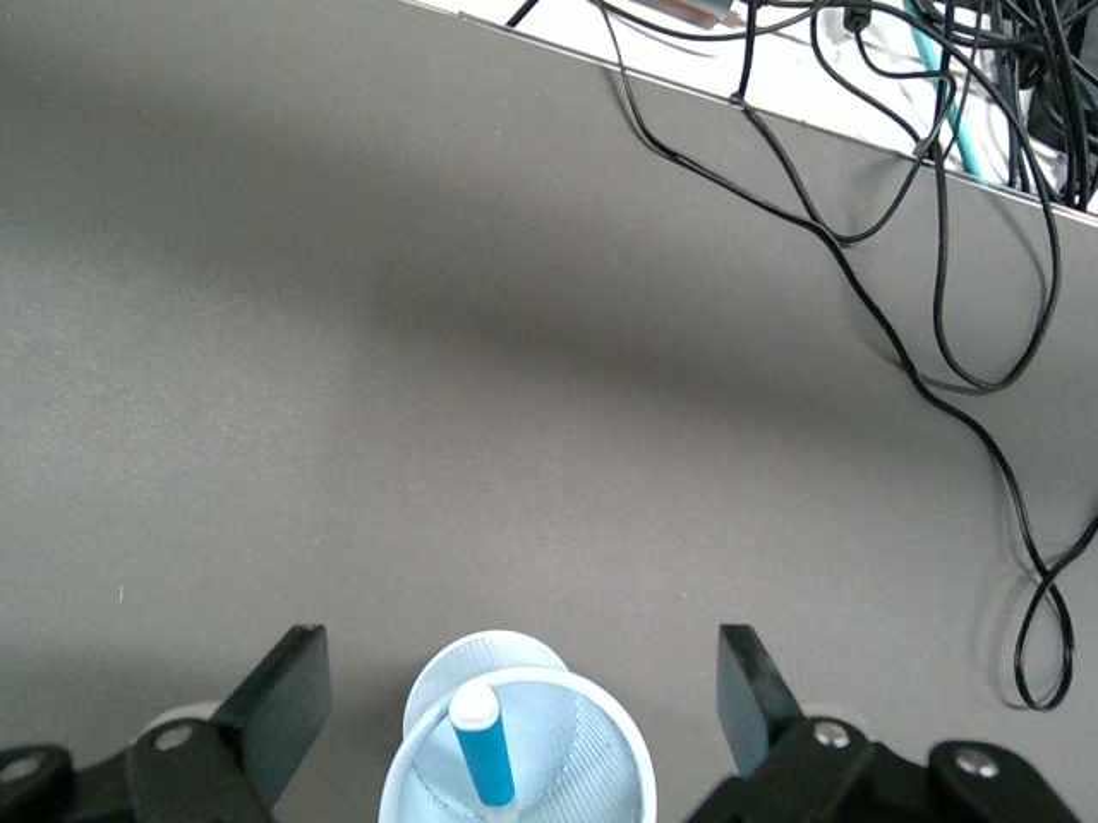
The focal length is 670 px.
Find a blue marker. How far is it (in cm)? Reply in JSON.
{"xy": [474, 707], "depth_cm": 19.5}
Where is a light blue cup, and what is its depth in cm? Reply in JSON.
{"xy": [580, 763], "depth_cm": 28.6}
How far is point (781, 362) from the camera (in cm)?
37.4
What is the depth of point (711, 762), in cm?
32.0
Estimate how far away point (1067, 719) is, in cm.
36.2
